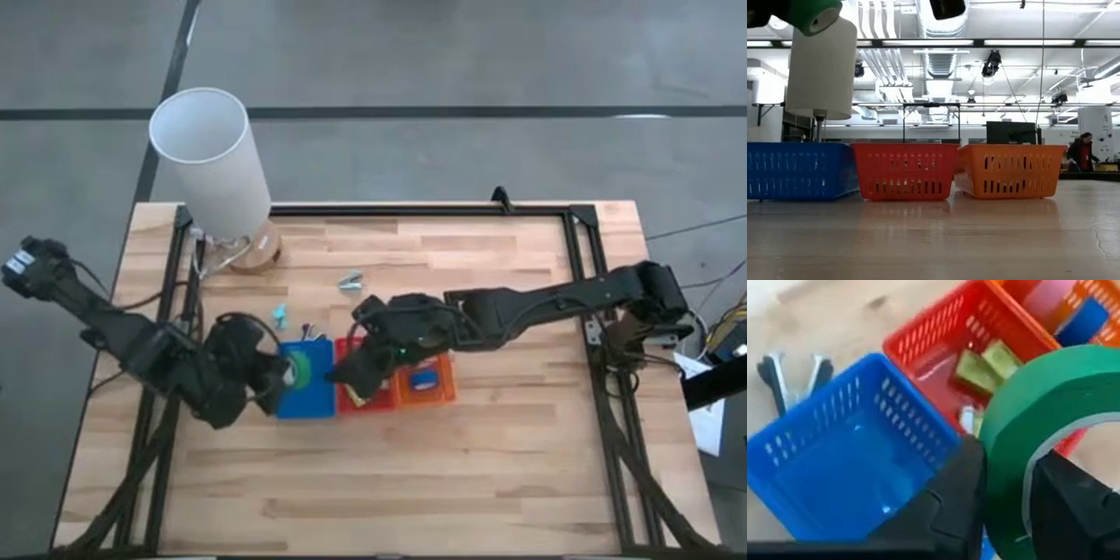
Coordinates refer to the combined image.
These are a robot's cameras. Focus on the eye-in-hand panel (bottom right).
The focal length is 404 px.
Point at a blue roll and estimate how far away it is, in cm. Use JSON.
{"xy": [1083, 319], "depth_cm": 38.0}
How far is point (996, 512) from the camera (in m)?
0.098
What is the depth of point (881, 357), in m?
0.305
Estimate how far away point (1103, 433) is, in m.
0.442
